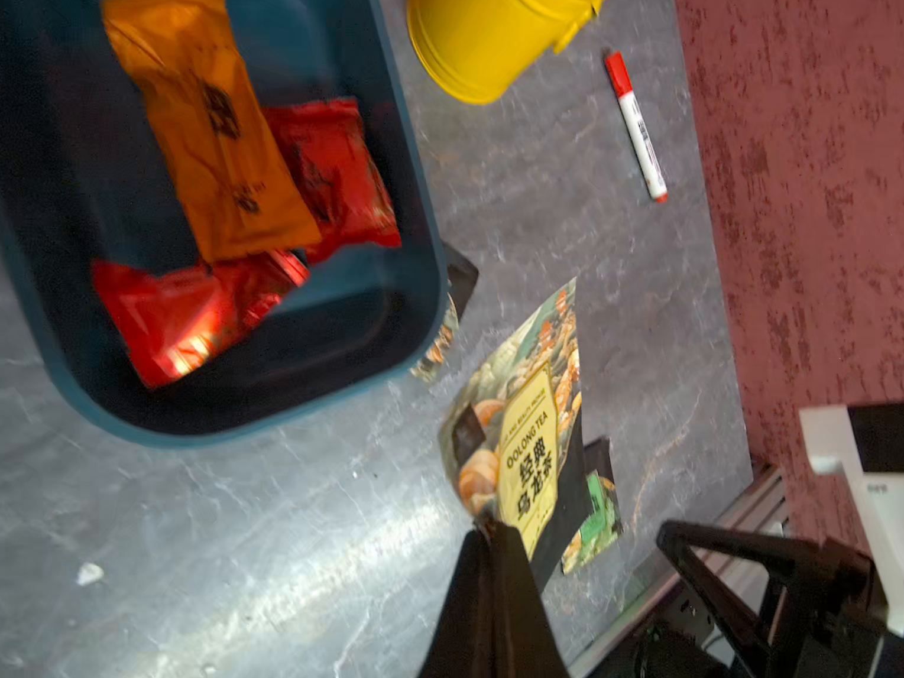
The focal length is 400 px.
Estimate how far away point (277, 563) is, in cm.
23.3
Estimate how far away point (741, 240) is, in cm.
53.3
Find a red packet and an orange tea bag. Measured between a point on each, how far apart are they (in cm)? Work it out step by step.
Red packet: at (317, 131), depth ≈ 21.9 cm
Orange tea bag: at (167, 28), depth ≈ 19.4 cm
Gap in the image plane ≈ 7.2 cm
Depth gap = 21.9 - 19.4 = 2.5 cm
Distance = √(gap in the image plane² + depth gap²) = √(7.2² + 2.5²) = 7.6 cm
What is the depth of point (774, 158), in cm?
48.1
